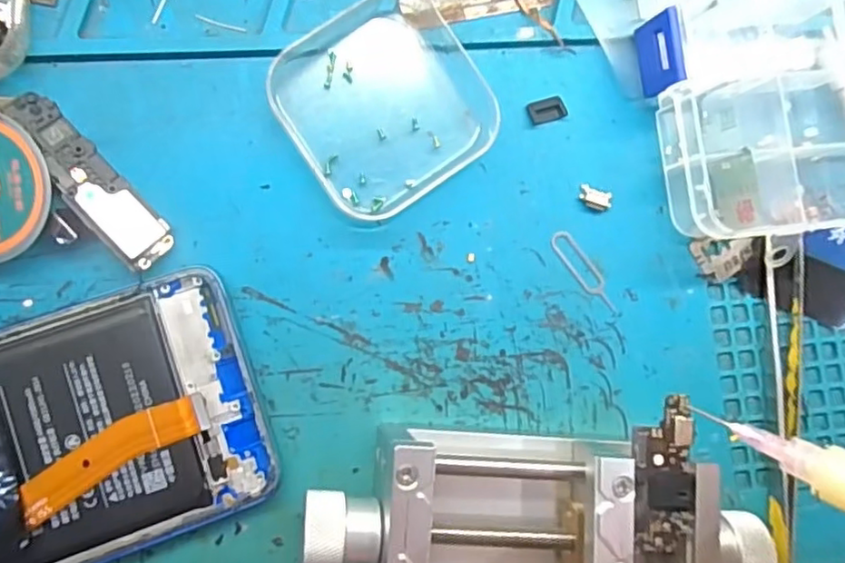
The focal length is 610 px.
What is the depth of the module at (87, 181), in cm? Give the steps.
Opposite edges: (9, 100), (158, 259)
Physical size ≈ 6.9 cm
Apparent size = √((158 - 9)² + (259 - 100)²) = 218 px
Depth = focal length · physical size / apparent size = 610 · 6.9 / 218 = 19.3 cm
